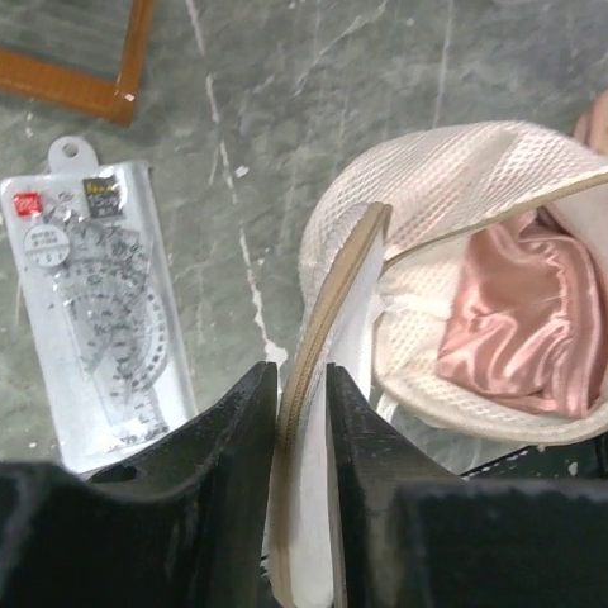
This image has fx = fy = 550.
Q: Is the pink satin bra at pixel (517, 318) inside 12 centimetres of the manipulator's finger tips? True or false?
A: False
